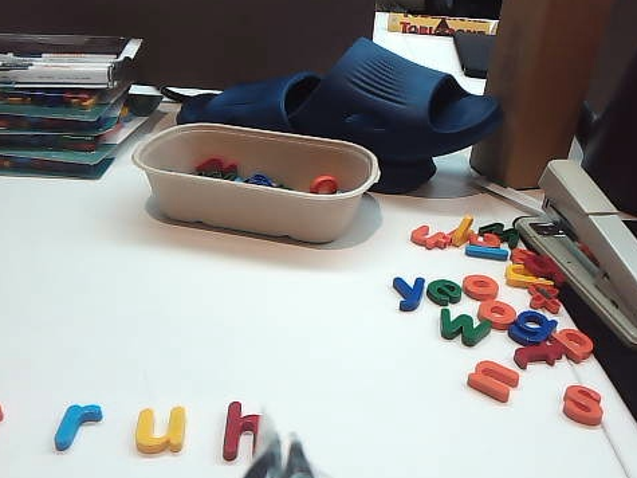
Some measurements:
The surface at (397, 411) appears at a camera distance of 322 millimeters.
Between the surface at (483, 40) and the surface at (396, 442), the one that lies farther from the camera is the surface at (483, 40).
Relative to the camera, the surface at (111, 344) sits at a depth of 358 millimeters.
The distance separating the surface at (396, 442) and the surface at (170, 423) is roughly 110 millimeters.
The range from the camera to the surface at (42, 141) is 562 millimeters.
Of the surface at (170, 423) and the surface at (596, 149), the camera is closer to the surface at (170, 423).
